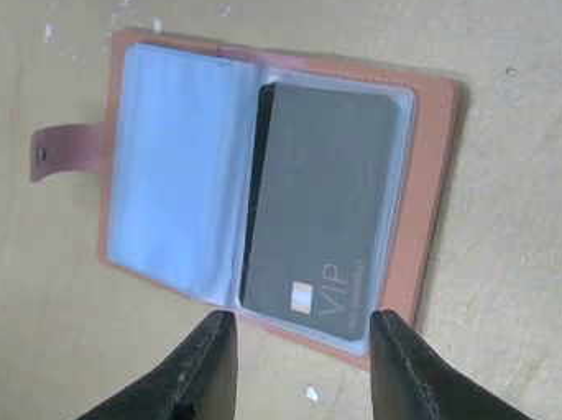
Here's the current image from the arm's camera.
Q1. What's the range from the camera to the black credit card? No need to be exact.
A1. about 10 inches

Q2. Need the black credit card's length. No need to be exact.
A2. about 3 inches

